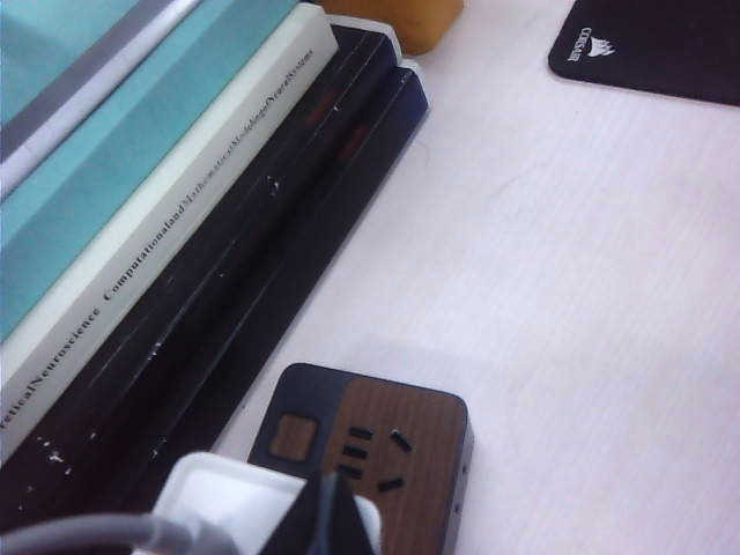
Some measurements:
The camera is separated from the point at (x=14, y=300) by 162 millimeters.
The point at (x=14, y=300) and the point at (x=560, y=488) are 182 millimeters apart.
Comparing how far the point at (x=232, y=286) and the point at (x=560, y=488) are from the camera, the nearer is the point at (x=560, y=488).
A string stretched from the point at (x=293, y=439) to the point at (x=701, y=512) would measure 128 millimeters.
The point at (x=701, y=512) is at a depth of 162 millimeters.
